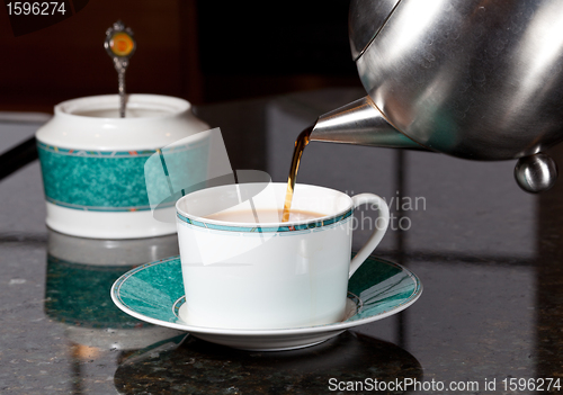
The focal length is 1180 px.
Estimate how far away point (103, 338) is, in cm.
59.6
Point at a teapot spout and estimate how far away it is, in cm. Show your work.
Location: (360, 127)
Opposite edges: (316, 120), (428, 150)
Apparent span = √((428 − 316)² + (150 − 120)²) = 116 px
Physical span ≈ 5.8 cm
Depth = focal length × physical span / apparent span = 1180 × 5.8 / 116 = 59.0 cm
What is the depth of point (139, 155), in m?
0.748
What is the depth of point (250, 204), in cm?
63.3
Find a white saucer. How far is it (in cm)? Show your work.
Location: (362, 304)
Opposite edges: (116, 304), (418, 297)
Apparent span = √((418 − 116)² + (304 − 297)²) = 302 px
Physical span ≈ 15.4 cm
Depth = focal length × physical span / apparent span = 1180 × 15.4 / 302 = 60.2 cm
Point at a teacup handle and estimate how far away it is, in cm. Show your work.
Location: (376, 232)
Opposite edges: (349, 277), (376, 195)
Apparent span = √((376 − 349)² + (277 − 195)²) = 86 px
Physical span ≈ 4.5 cm
Depth = focal length × physical span / apparent span = 1180 × 4.5 / 86 = 61.7 cm
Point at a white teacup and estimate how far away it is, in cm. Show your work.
Location: (270, 256)
Opposite edges: (182, 267), (378, 242)
Apparent span = √((378 − 182)² + (267 − 242)²) = 198 px
Physical span ≈ 9.4 cm
Depth = focal length × physical span / apparent span = 1180 × 9.4 / 198 = 56.0 cm
